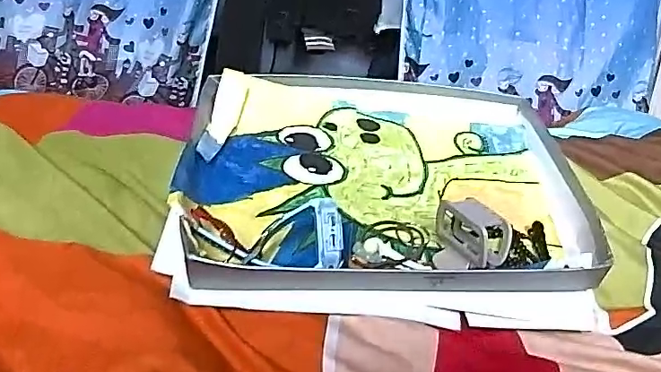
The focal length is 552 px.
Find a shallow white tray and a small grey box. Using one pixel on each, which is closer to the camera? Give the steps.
Shallow white tray: pixel (588, 218), depth ≈ 43.0 cm
Small grey box: pixel (476, 231), depth ≈ 37.1 cm
Compare the depths: 37.1 < 43.0
Closer to the camera: small grey box
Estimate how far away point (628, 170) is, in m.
0.568
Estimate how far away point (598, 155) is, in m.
0.595
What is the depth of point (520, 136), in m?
0.537
